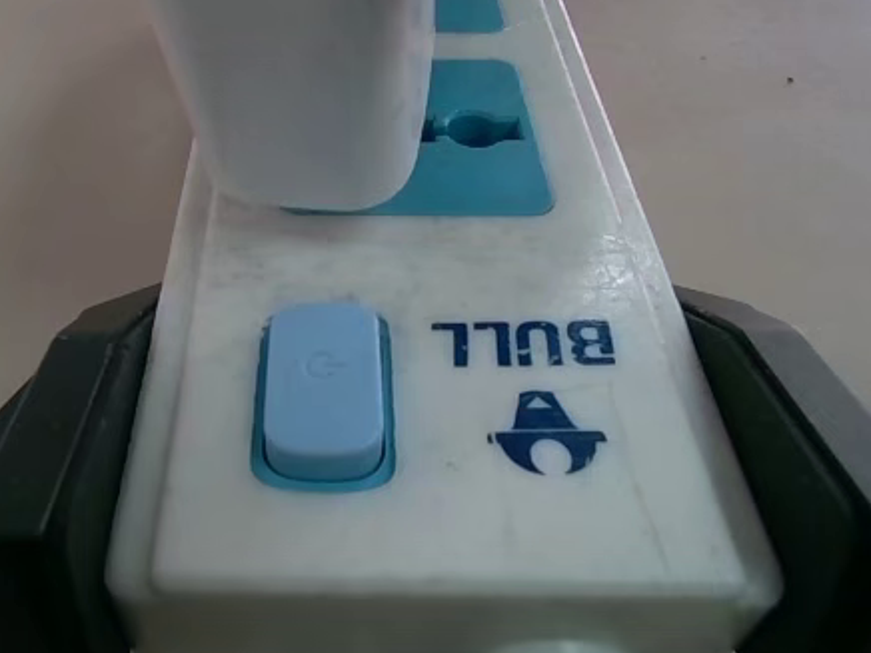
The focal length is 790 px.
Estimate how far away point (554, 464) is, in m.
0.072
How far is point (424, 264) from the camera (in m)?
0.086
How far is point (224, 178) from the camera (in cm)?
9.1
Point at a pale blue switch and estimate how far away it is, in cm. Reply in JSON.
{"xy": [324, 382], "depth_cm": 7.5}
